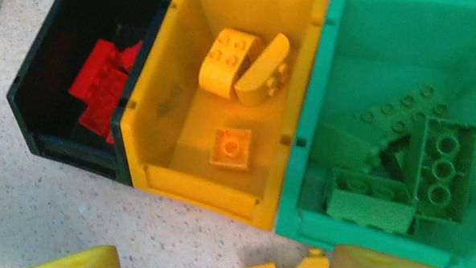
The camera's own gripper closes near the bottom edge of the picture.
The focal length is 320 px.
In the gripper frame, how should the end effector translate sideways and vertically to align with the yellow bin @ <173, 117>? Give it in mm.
Left 44 millimetres, then down 30 millimetres
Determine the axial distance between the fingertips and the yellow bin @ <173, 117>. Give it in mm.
Approximately 194 millimetres
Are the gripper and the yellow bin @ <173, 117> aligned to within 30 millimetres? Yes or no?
No
